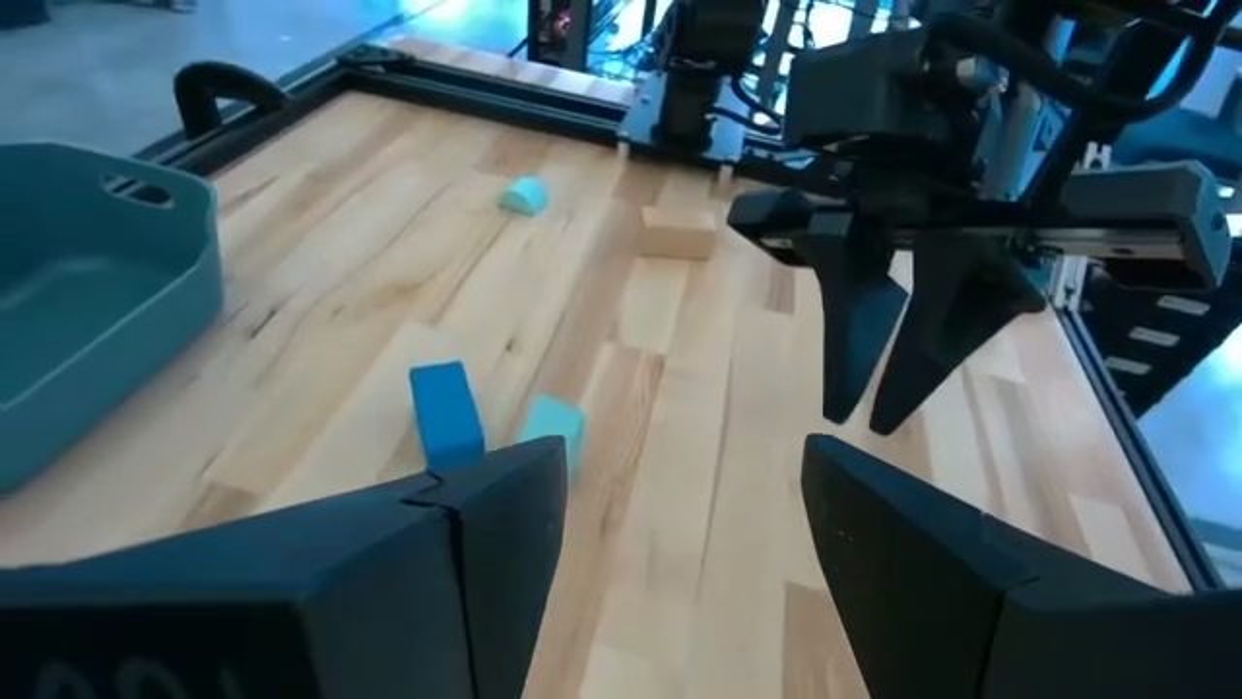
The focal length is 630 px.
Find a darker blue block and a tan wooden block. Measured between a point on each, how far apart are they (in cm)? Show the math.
Darker blue block: pixel (447, 414), depth ≈ 33.1 cm
Tan wooden block: pixel (680, 230), depth ≈ 51.2 cm
Offset in the image plane ≈ 19.1 cm
Depth offset = 51.2 − 33.1 = 18.1 cm
Distance = √(offset in the image plane² + depth offset²) = √(19.1² + 18.1²) = 26.3 cm
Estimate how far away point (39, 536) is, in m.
0.28
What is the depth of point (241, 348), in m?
0.38
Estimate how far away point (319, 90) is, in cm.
63.1
